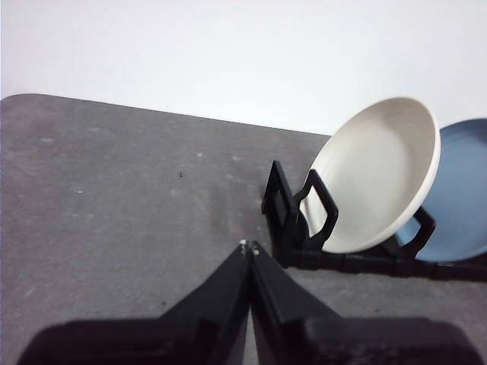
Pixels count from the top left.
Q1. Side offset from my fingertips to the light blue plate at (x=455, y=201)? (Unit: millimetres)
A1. 260 right

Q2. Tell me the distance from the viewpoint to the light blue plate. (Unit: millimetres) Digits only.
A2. 439

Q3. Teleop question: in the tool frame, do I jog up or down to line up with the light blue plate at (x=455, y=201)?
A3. down

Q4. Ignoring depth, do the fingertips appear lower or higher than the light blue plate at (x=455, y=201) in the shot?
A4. lower

